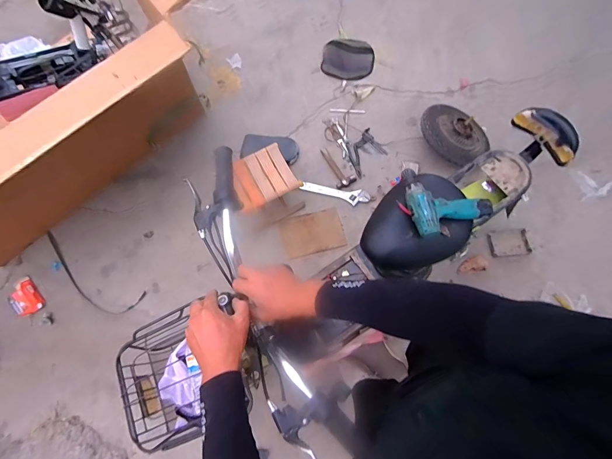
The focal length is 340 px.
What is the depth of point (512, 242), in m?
1.487
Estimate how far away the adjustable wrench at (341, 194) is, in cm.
163.8
